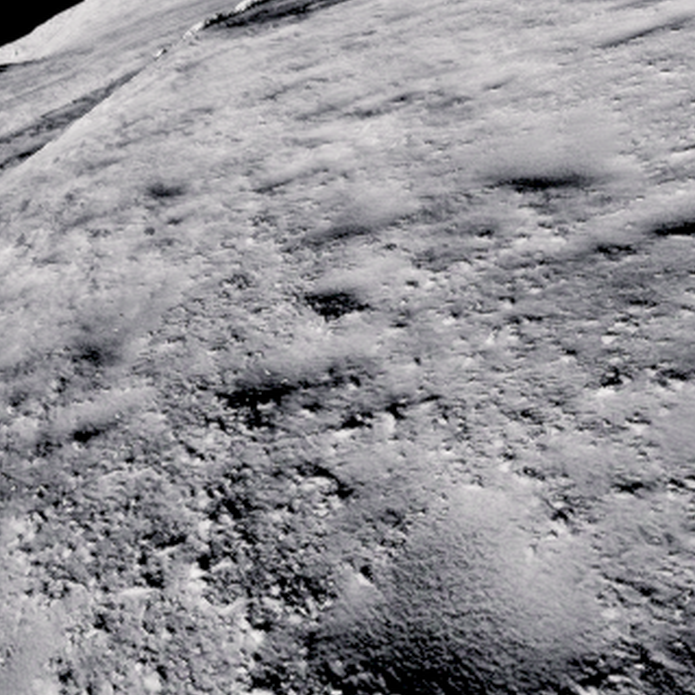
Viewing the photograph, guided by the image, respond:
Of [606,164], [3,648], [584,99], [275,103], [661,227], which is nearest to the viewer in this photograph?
[3,648]

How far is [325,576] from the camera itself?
3221 millimetres

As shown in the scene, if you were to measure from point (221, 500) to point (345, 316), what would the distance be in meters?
1.71

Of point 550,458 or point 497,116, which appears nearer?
point 550,458

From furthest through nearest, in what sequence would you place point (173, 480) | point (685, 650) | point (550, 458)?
point (173, 480) > point (550, 458) > point (685, 650)

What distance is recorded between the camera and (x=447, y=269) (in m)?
5.09

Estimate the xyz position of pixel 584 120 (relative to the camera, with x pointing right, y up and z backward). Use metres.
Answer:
(2.08, 2.03, -6.25)

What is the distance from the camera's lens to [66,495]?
14.5 ft

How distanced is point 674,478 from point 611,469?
227mm

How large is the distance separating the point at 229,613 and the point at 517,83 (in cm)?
650

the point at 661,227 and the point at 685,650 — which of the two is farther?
the point at 661,227

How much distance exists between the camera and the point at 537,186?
559 centimetres

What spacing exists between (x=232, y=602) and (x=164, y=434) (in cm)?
161

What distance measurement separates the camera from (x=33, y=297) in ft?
26.9

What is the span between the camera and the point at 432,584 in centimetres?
298

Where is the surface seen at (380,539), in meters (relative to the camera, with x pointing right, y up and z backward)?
(0.12, -0.80, -3.27)

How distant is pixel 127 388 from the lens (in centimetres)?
535

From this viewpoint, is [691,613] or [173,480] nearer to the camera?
[691,613]

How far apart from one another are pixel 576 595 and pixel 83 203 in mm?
10373

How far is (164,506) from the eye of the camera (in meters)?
4.00

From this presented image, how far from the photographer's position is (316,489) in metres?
3.70

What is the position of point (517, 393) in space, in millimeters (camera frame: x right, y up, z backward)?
(816, -192, -3686)

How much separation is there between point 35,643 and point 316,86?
364 inches
